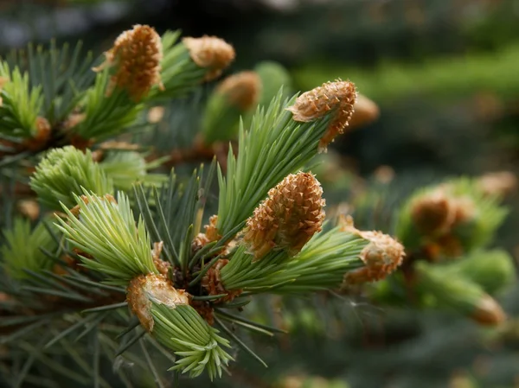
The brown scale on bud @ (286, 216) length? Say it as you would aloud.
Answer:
Twenty millimetres.
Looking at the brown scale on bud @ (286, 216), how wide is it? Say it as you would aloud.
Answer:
Twelve millimetres.
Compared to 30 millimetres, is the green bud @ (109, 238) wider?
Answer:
No.
